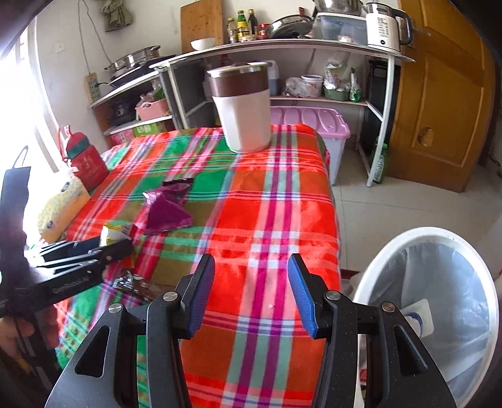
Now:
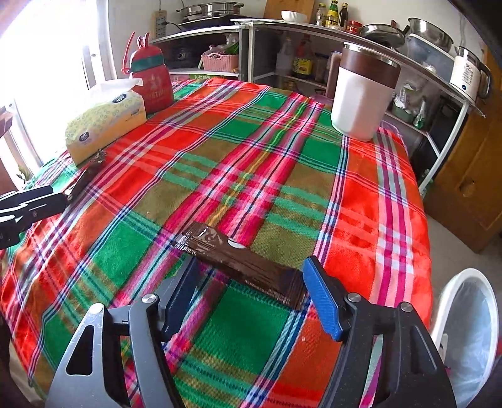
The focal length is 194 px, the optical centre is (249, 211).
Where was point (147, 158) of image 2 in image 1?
[92, 231]
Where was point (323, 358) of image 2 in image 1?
[206, 352]
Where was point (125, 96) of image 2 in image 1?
[68, 183]
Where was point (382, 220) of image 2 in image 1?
[260, 225]
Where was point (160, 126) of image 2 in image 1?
[99, 200]
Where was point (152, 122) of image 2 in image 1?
[94, 197]
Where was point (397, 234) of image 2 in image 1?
[278, 234]
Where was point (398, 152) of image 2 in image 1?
[300, 144]
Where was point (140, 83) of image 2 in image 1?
[76, 170]
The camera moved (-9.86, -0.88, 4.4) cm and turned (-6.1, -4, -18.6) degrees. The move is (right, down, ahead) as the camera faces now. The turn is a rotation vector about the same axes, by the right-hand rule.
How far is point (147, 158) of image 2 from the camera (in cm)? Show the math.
In image 1: (92, 231)
Lens distortion: too large to triangulate
Depth ≈ 18.9 cm
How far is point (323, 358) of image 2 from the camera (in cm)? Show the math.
In image 1: (206, 352)
Lens distortion: too large to triangulate
Depth ≈ 8.4 cm
